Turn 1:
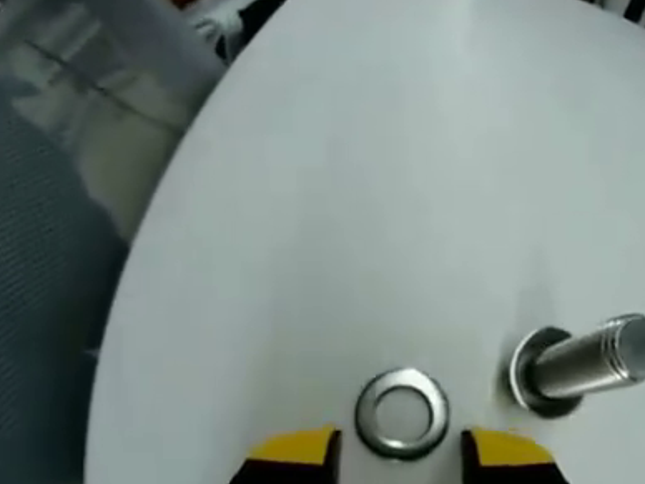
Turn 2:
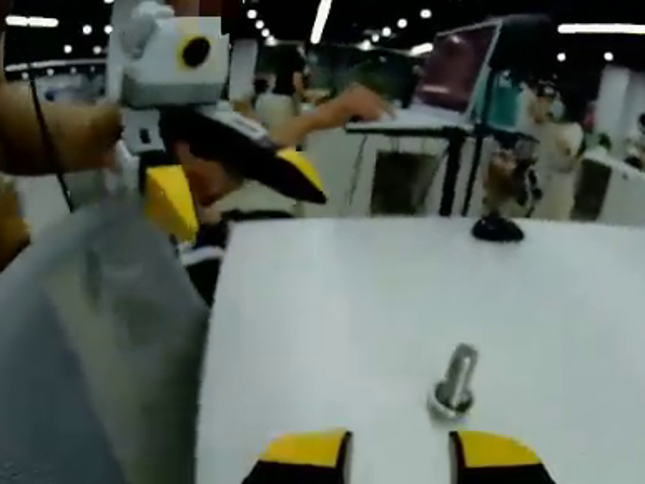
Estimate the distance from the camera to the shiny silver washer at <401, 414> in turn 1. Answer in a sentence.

It's roughly 119 mm from the lens.

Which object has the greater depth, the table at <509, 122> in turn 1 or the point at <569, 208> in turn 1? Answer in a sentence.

I'd go with the table at <509, 122> in turn 1.

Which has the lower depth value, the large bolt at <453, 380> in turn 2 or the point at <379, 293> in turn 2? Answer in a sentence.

The nearer one is the large bolt at <453, 380> in turn 2.

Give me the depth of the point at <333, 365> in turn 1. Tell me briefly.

Around 133 mm.

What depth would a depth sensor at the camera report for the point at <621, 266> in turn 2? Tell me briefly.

Approximately 514 mm.

